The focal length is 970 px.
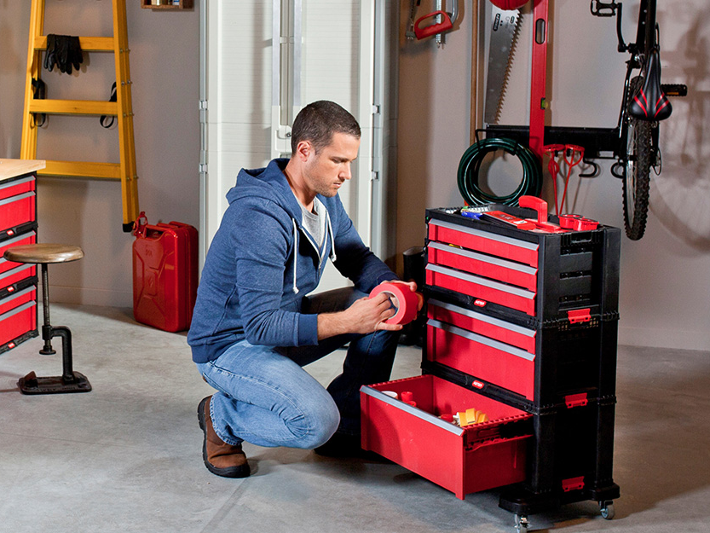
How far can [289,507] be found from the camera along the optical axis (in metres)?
2.90

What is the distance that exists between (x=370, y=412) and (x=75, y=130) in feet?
9.76

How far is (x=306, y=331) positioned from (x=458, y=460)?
0.57m

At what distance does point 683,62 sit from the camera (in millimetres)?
4541

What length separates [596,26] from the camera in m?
4.63

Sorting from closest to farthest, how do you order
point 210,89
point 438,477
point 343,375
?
1. point 438,477
2. point 343,375
3. point 210,89

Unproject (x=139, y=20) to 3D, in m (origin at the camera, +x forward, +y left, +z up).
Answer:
(5.07, 1.13, 1.28)

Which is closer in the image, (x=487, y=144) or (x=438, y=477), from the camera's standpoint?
(x=438, y=477)

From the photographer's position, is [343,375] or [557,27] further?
[557,27]

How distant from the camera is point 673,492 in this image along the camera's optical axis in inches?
120

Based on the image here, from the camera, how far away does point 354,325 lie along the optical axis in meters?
2.84

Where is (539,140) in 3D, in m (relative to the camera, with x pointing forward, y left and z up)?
(4.70, -0.89, 0.61)

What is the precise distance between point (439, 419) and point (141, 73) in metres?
3.13

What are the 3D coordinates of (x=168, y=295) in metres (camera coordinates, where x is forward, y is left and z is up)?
(4.87, 0.94, -0.15)

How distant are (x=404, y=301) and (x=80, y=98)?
9.86 ft

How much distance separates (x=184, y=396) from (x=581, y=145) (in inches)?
87.7

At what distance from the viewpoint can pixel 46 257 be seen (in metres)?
3.90

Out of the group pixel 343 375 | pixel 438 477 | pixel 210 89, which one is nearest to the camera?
pixel 438 477

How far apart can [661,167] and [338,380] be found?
2.23 m

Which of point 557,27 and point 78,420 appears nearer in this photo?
point 78,420

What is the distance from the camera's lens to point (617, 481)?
313 centimetres

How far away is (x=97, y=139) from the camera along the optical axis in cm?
524

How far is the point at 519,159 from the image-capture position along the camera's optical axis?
475cm
